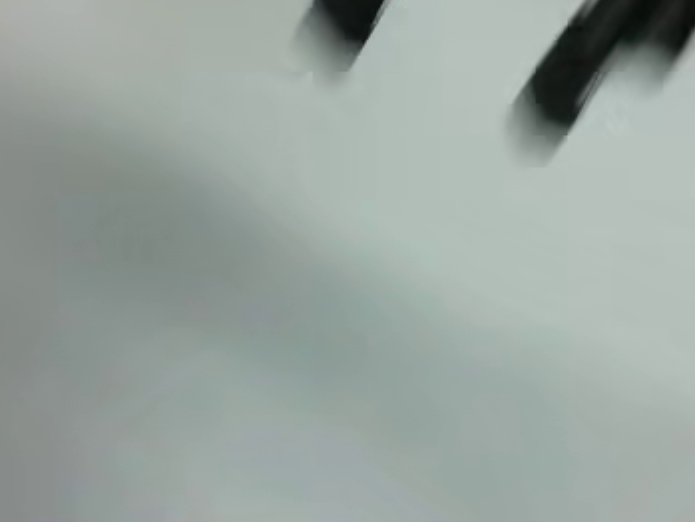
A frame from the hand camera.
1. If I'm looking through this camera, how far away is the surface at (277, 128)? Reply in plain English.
The distance from the camera to the surface at (277, 128) comes out to 46.9 centimeters.
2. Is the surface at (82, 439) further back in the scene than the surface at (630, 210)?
nope
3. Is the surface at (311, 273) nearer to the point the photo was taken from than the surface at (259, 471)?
nope
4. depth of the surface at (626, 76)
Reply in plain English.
The estimated depth of the surface at (626, 76) from the camera is 57.9 centimeters.
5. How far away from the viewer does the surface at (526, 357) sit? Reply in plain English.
The surface at (526, 357) sits 43.7 centimeters from the camera.
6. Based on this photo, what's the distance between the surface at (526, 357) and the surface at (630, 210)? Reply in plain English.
The Euclidean distance from the surface at (526, 357) to the surface at (630, 210) measures 10.9 centimeters.
